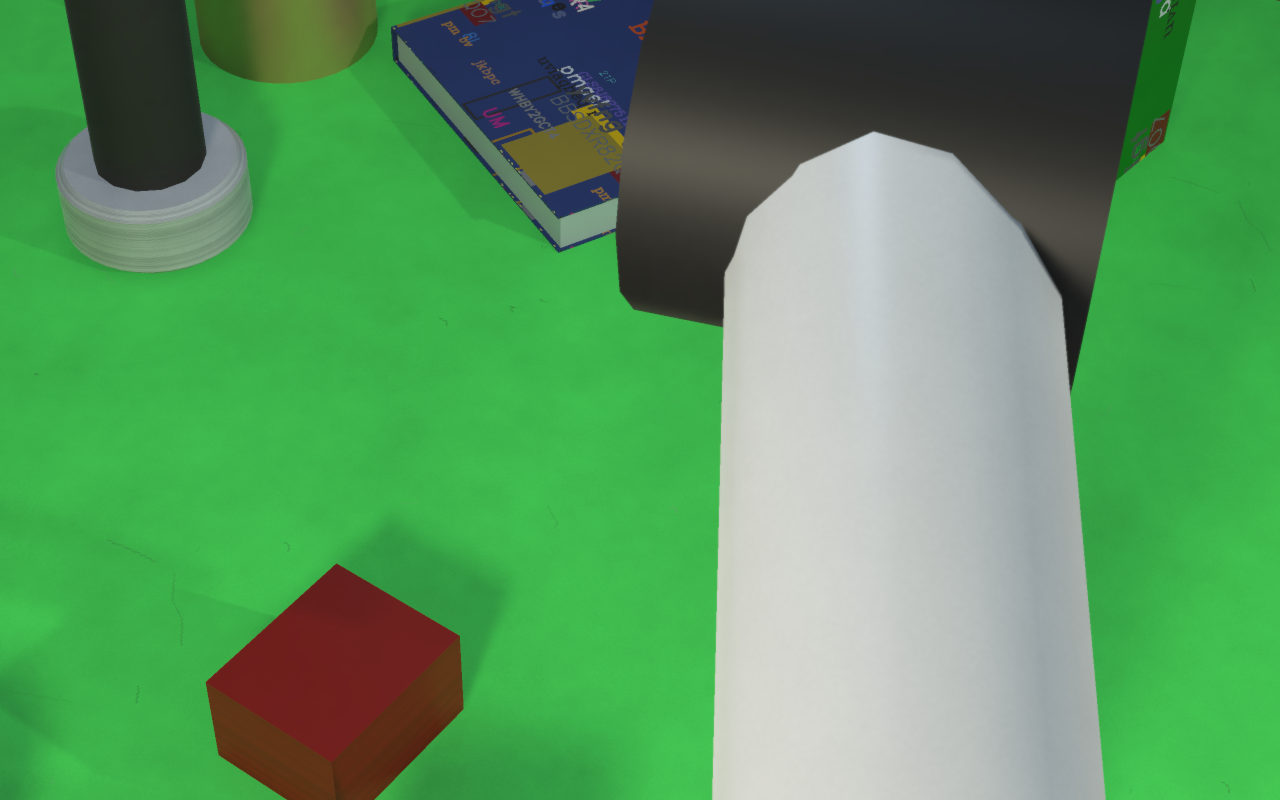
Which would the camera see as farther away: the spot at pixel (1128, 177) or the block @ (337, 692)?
The spot at pixel (1128, 177).
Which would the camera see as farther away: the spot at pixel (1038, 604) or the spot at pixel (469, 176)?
The spot at pixel (469, 176).
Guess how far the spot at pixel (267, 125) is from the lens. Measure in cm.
106.5 cm.
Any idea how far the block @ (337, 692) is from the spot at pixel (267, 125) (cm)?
37.8 cm.
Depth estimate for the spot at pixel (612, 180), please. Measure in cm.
100.9 cm.
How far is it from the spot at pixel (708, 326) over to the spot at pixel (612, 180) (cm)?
8.7 cm.
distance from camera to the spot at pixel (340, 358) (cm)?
95.2 cm.
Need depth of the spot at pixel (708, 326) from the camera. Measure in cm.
97.1 cm.
